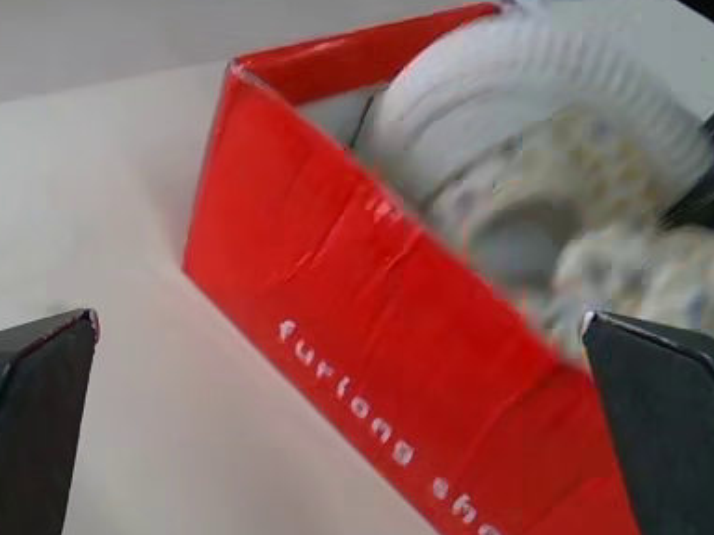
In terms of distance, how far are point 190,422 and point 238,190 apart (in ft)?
0.215

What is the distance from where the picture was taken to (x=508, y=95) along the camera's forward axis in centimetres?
22.0

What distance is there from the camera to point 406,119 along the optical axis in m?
0.228

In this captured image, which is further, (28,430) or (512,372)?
(512,372)

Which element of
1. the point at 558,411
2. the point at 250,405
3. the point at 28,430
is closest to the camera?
the point at 28,430

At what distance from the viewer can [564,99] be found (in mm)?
221

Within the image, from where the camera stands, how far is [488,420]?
0.177m

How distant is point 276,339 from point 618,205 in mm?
105

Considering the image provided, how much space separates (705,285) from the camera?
173mm

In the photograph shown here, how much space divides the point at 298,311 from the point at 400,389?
37mm

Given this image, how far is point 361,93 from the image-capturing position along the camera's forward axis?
0.244m

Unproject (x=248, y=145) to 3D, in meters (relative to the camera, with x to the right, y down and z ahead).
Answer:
(-0.029, -0.032, 0.195)

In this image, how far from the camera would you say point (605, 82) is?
0.735ft

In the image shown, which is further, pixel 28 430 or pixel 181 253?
pixel 181 253

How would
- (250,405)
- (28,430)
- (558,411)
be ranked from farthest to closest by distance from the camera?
(250,405)
(558,411)
(28,430)

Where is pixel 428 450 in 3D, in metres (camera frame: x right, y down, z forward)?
(0.019, 0.048, 0.193)

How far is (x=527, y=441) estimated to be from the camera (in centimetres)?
17.2

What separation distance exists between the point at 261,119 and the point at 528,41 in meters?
0.088

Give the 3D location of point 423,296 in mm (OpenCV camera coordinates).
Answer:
(15, 7, 175)

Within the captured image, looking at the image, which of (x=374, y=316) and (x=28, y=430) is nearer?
(x=28, y=430)

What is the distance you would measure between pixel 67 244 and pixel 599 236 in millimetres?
154

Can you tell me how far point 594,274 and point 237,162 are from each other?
96 millimetres

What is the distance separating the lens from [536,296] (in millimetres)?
189
